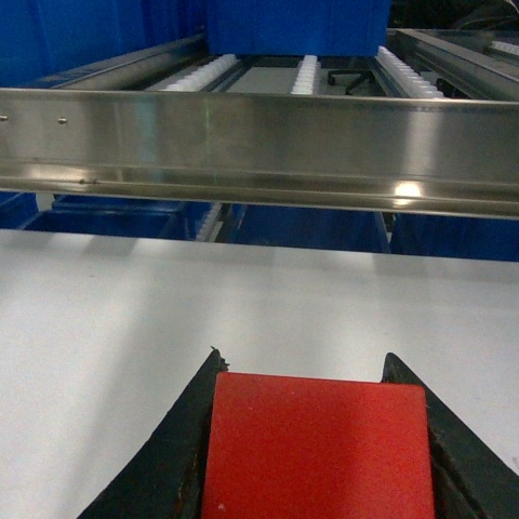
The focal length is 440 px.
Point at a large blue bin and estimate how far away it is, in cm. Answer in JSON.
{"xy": [244, 18], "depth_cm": 76.6}
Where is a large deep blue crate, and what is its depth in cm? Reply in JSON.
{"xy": [449, 238], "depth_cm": 77.6}
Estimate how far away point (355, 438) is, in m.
0.070
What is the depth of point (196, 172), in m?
0.401
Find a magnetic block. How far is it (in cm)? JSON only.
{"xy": [304, 448], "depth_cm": 6.8}
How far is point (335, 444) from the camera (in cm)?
6.8
